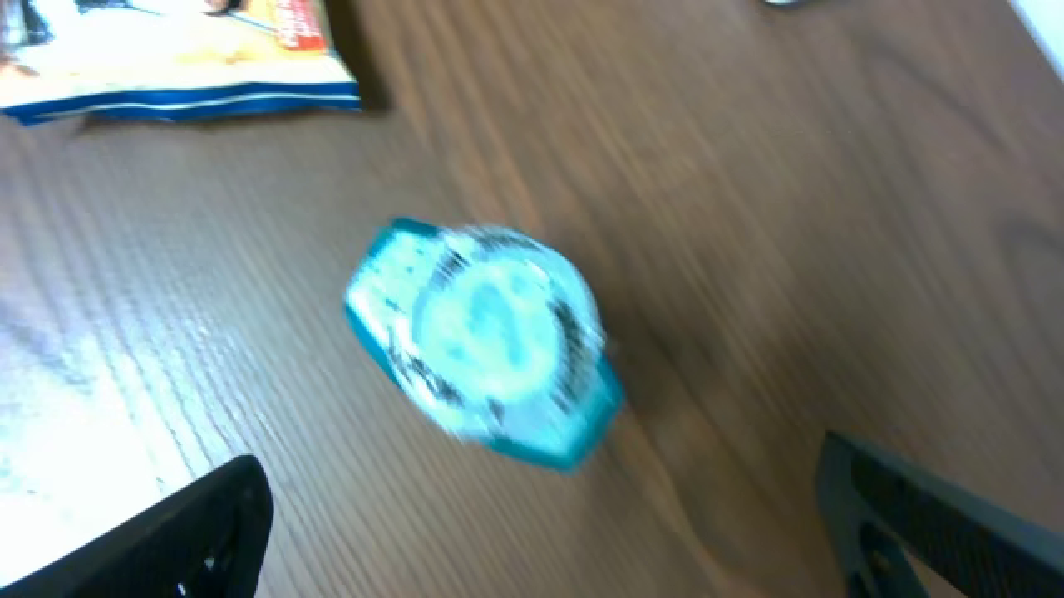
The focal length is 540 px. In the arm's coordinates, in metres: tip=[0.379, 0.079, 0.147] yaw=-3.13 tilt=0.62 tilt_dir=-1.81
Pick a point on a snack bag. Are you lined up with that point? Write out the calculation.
Snack bag: pixel (123, 58)
Spot straight below the gripper: (470, 429)
Error right in the image ≈ -0.138 m
Error up in the image ≈ 0.143 m
Image right, in the arm's axes = (cos(yaw), sin(yaw)) = (cos(-3.13), sin(-3.13)) = (-1.000, -0.012)
Image up, in the arm's axes = (-sin(yaw), cos(yaw)) = (0.012, -1.000)
Move = error right × image right + error up × image up = -0.138 × (-1.000, -0.012) + 0.143 × (0.012, -1.000) = (0.140, -0.141) m
Target = tip + move = (0.379, 0.079) + (0.140, -0.141) = (0.519, -0.062) m
Distance to move = √(0.140² + (-0.141)²) = 0.199 m
Lined up (within 0.02 m)? 0.199 ≥ 0.02, so no
